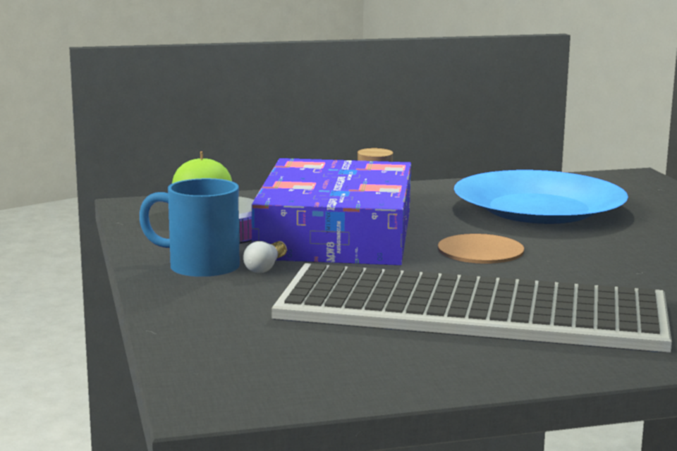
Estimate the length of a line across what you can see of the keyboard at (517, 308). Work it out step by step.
True size: about 35.5 cm
Opposite edges: (286, 289), (668, 321)
Size in the image = sqrt((668 - 286)^2 + (321 - 289)^2) = 383 px
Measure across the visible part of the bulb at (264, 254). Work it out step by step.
True size: about 2.9 cm
Opposite edges: (253, 243), (273, 263)
Size in the image = sqrt((273 - 253)^2 + (263 - 243)^2) = 28 px
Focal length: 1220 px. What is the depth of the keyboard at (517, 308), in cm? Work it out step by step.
Depth = focal length * true size / size in the image = 1220 * 35.5 / 383 = 113.1 cm
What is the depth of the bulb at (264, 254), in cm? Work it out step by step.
Depth = focal length * true size / size in the image = 1220 * 2.9 / 28 = 126.4 cm
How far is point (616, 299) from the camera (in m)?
1.147
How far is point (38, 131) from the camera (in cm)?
478.1
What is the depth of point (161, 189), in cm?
185.9
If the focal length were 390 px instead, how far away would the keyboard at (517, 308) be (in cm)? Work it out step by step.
Depth = focal length * true size / size in the image = 390 * 35.5 / 383 = 36.1 cm
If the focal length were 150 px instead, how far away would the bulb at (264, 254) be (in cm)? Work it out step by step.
Depth = focal length * true size / size in the image = 150 * 2.9 / 28 = 15.5 cm
